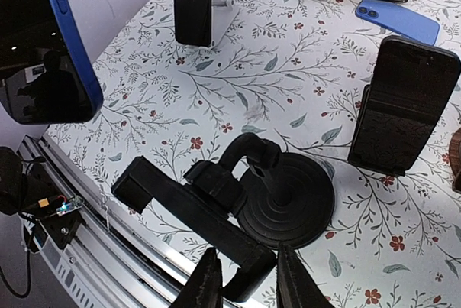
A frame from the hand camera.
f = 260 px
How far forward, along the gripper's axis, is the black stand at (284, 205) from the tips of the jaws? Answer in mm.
145 mm

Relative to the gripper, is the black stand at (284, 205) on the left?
no

